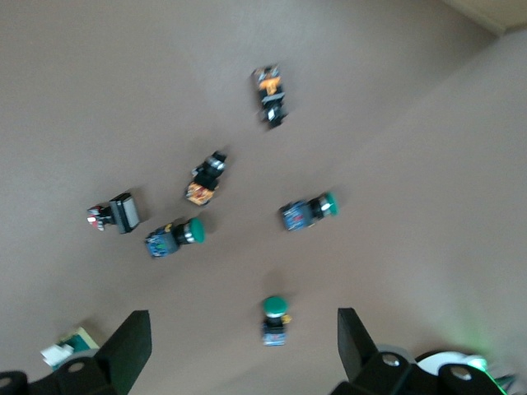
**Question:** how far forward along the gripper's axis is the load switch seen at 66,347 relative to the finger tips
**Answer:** 28.1 centimetres.

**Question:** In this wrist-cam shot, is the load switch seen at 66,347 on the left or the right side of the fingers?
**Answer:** Left.

